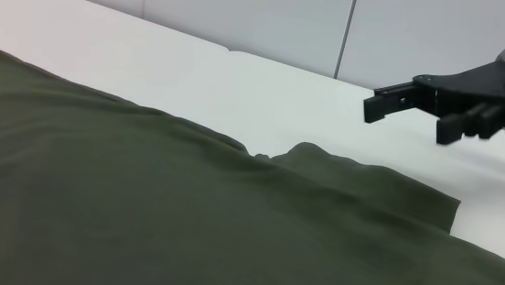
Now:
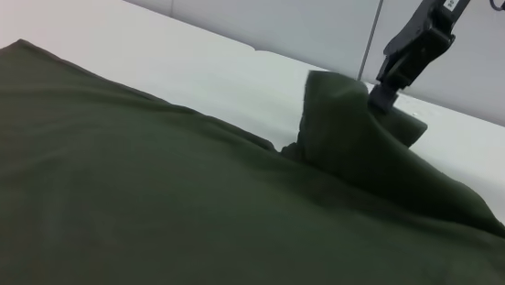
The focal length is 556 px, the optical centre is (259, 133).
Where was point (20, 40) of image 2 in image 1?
out of view
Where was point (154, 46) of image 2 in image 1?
[123, 47]
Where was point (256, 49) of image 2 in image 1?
[230, 50]
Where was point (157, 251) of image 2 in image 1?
[121, 259]
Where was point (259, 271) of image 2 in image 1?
[230, 277]
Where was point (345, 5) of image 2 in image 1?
[318, 3]
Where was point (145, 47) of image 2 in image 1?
[114, 48]
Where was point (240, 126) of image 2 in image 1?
[212, 128]
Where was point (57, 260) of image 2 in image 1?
[10, 272]
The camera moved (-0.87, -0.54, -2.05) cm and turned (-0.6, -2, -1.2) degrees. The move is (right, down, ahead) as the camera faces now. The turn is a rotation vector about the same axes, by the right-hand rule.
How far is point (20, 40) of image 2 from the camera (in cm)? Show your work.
In image 1: out of view, so can't triangulate
Depth by eye ≈ 74.4 cm
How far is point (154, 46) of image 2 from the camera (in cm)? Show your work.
In image 1: (123, 47)
Lens distortion: small
Corrected for the turn = (123, 47) rotated by (0.6, 2, 1.2) degrees = (145, 39)
Shift in x = 145 − 154 = -9 px, too small to triangulate
Depth by eye ≈ 84.9 cm
